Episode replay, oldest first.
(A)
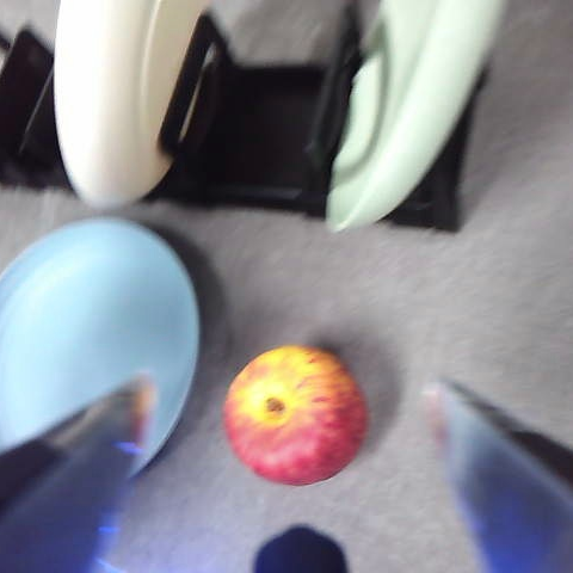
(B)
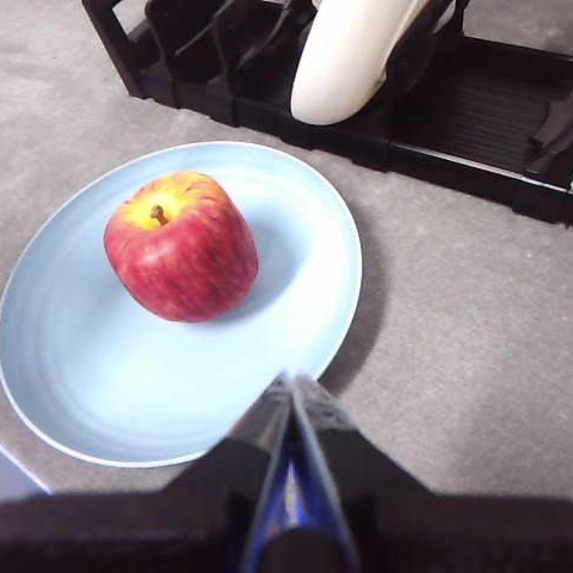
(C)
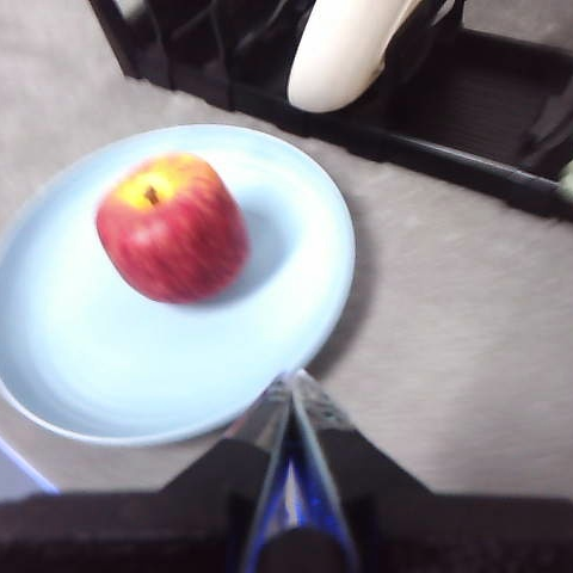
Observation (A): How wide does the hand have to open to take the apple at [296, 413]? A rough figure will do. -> 7 centimeters
